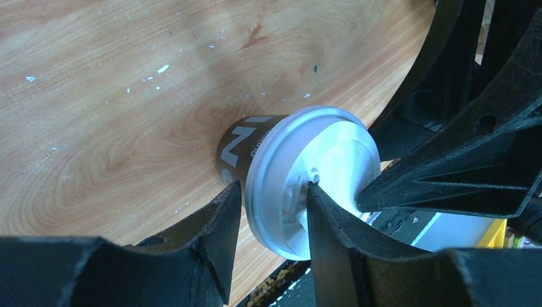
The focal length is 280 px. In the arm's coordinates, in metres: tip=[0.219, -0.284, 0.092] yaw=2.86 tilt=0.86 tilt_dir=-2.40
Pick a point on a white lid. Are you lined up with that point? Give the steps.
White lid: at (326, 160)
Spot straight below the gripper: (273, 188)
Gap right in the picture ≈ 0.020 m
Gap up in the picture ≈ 0.016 m
Picture right, in the arm's axes = (cos(yaw), sin(yaw)) = (cos(2.86), sin(2.86)) = (-0.961, 0.278)
Picture up, in the arm's axes = (-sin(yaw), cos(yaw)) = (-0.278, -0.961)
Move = gap right × picture right + gap up × picture up = 0.020 × (-0.961, 0.278) + 0.016 × (-0.278, -0.961) = (-0.024, -0.010) m
Goal = tip + move = (0.219, -0.284) + (-0.024, -0.010) = (0.195, -0.294) m
Distance to move = √((-0.024)² + (-0.010)²) = 0.026 m
Lined up (within 0.02 m)? 0.026 ≥ 0.02, so no
